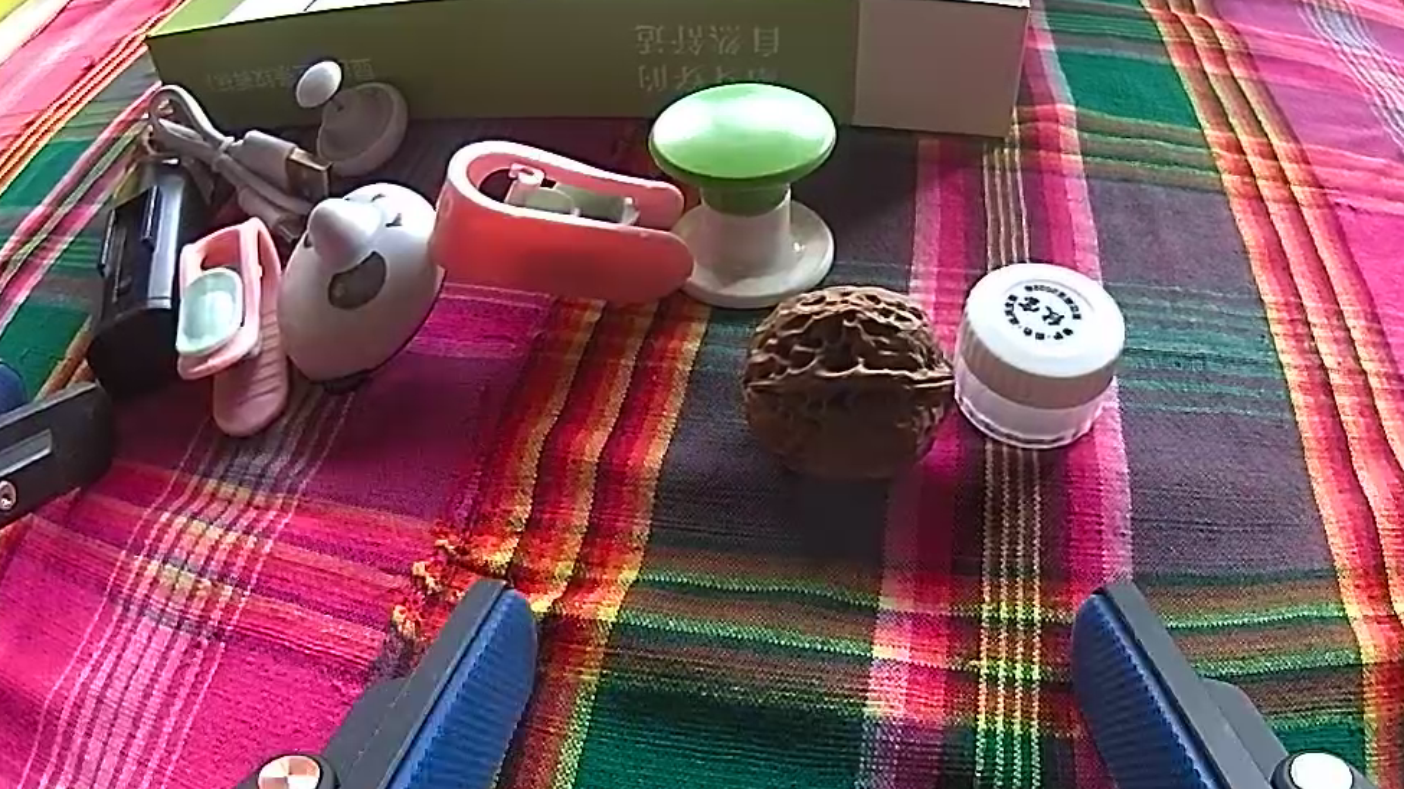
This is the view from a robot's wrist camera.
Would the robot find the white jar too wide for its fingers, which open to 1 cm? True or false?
True.
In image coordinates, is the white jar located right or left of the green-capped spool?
Right.
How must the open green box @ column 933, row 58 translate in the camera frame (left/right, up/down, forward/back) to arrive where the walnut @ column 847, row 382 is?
Left 2.3 cm, then down 7.0 cm, then back 6.2 cm.
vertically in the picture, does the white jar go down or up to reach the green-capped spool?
Up.
